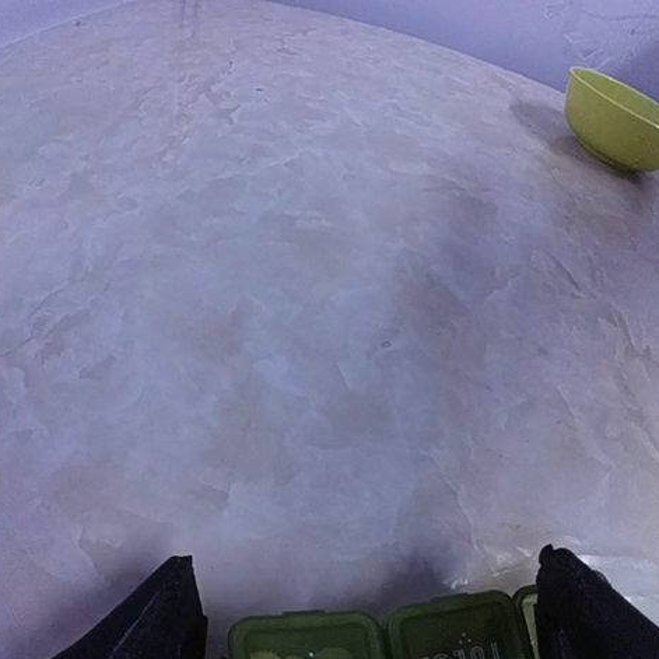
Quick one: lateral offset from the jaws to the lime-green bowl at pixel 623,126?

18.4 cm right, more or less.

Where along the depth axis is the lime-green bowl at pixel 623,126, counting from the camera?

Somewhere near 29.4 cm.

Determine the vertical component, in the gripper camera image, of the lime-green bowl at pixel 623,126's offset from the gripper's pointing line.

I'd say 9.1 cm up.

